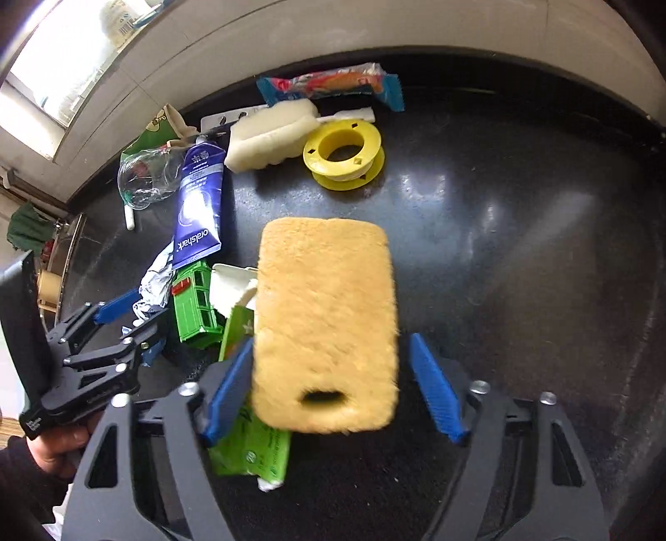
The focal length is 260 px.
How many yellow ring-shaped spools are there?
Just one.
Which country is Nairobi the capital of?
Kenya
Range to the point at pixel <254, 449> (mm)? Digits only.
107
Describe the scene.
A gripper with blue-padded fingers reaches over a dark, shiny surface, with a flat, rounded rectangular item between its fingers. Assorted small items and packaging are clustered along the left and back of the surface. A pale tiled wall runs behind it, with a bright window at the top left and a person's hand at the lower left.
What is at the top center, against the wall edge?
It is a shiny, colorful snack-style wrapper with blue ends.
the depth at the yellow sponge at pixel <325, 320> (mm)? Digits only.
105
